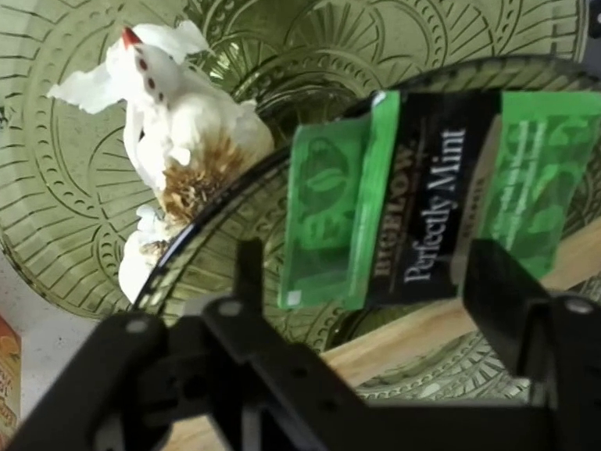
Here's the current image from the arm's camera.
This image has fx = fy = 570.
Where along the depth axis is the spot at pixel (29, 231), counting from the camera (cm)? It's about 26.2 cm away.
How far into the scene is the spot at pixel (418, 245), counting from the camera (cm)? I'd estimate 16.8 cm.
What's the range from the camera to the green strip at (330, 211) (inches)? I'd estimate 6.2 in.
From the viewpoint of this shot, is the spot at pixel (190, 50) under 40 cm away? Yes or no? Yes.
